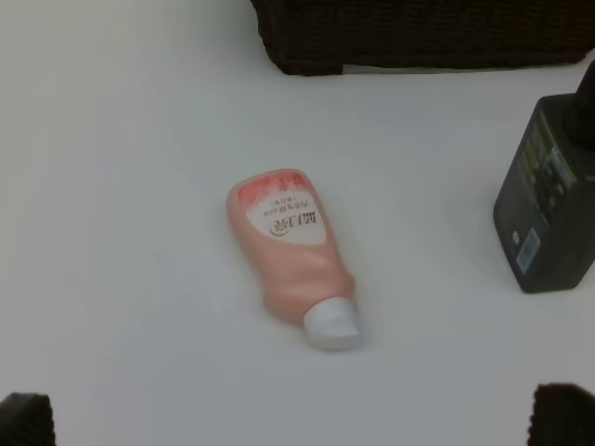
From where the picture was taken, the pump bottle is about 35.3 centimetres away.
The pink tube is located 27.5 centimetres from the end effector's fingertips.
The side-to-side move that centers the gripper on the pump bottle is 14.3 centimetres right.
